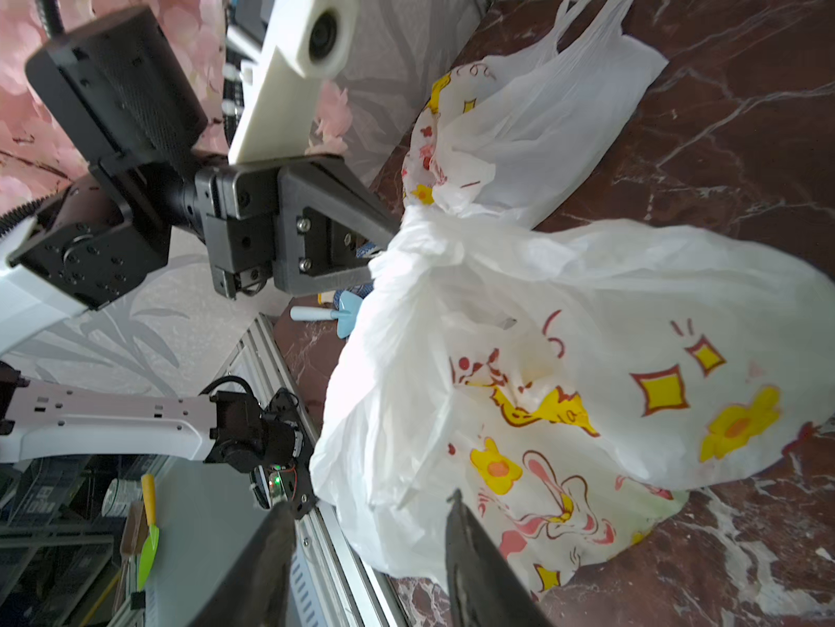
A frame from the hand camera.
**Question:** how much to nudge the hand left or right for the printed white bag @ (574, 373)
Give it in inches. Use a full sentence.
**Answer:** The left-right offset of the printed white bag @ (574, 373) with respect to the end effector is 3.6 in right.

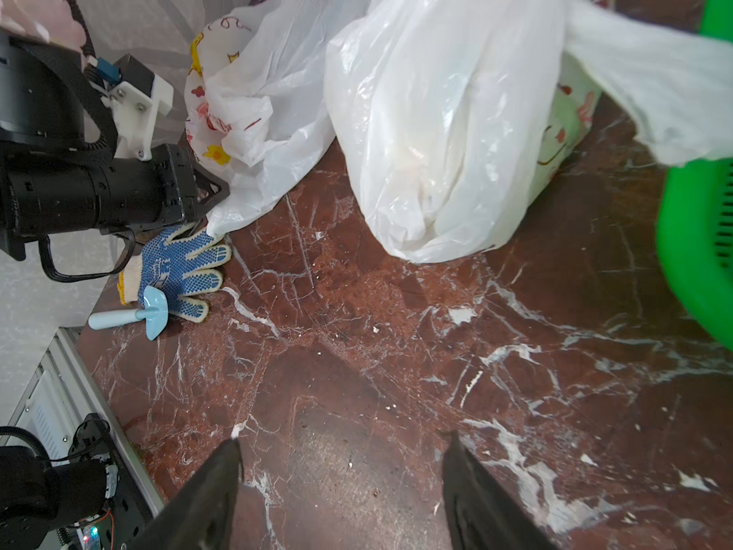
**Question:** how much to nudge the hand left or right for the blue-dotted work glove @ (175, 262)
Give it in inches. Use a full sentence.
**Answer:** The left-right offset of the blue-dotted work glove @ (175, 262) with respect to the end effector is 9.5 in left.

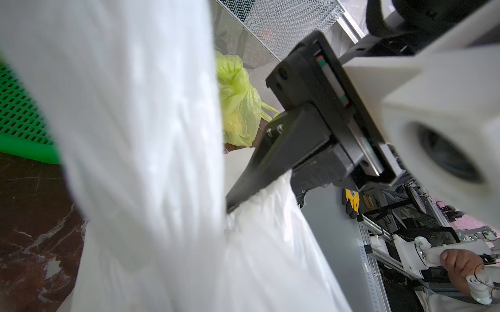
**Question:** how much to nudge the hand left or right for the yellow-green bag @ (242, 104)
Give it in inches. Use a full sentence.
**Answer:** The left-right offset of the yellow-green bag @ (242, 104) with respect to the end effector is 0.6 in left.

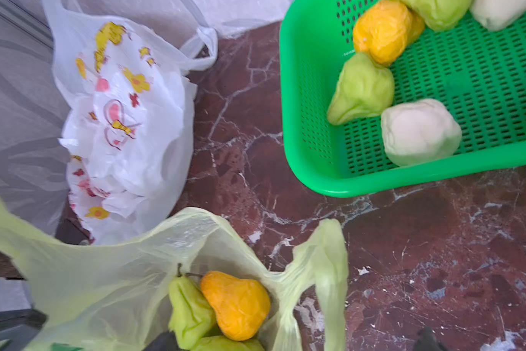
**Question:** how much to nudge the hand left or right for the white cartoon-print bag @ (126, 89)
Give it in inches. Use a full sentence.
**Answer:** The left-right offset of the white cartoon-print bag @ (126, 89) with respect to the end effector is 9.3 in left.

